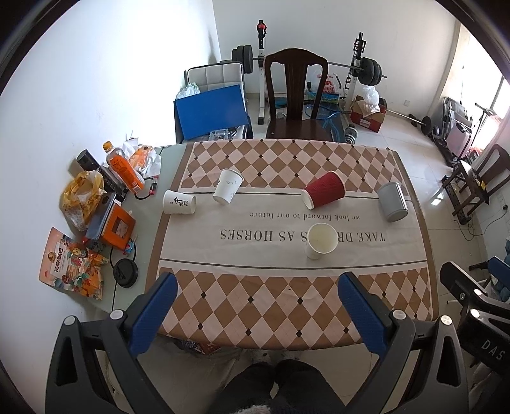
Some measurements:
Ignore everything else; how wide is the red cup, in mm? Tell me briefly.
Maybe 72 millimetres.

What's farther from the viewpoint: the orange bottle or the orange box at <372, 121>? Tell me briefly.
the orange box

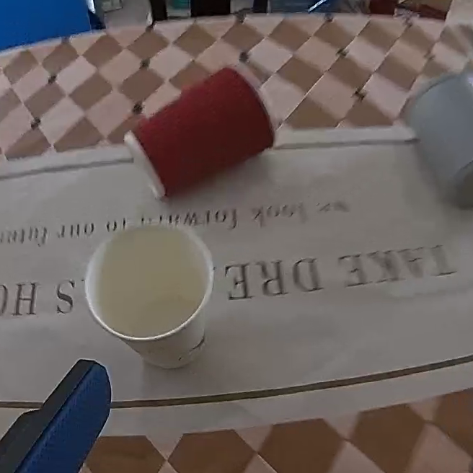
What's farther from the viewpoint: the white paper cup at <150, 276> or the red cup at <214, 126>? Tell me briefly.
the red cup

